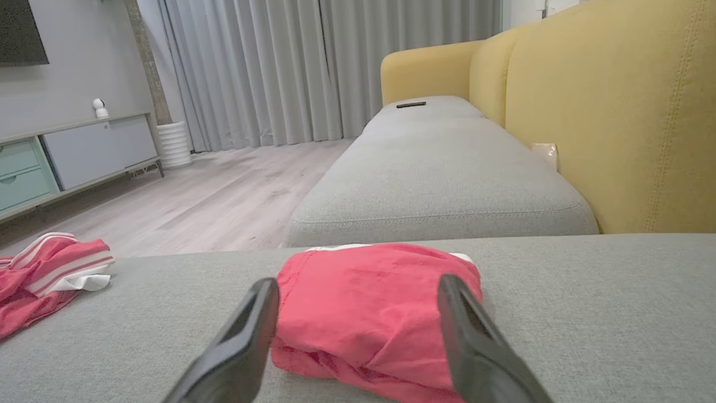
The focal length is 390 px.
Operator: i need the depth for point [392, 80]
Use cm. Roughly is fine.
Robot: 297
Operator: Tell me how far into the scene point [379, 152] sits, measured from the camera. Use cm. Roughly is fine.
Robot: 106
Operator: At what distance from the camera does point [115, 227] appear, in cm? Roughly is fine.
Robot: 201
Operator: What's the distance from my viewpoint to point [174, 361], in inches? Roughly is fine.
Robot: 11
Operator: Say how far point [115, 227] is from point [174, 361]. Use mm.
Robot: 2046
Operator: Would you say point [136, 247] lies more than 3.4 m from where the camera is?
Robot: no
